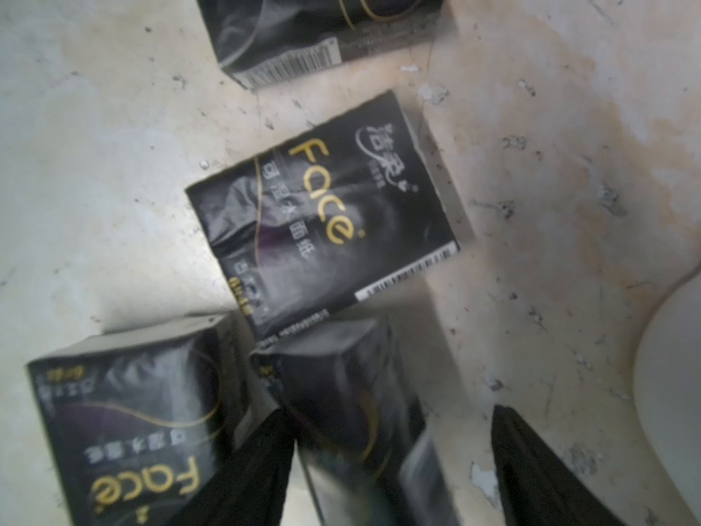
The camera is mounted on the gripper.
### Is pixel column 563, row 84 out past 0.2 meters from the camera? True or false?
False

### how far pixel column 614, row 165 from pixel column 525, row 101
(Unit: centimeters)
4.1

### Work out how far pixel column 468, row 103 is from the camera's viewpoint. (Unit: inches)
3.8

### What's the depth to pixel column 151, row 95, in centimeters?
9.8

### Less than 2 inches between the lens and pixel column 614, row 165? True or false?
False

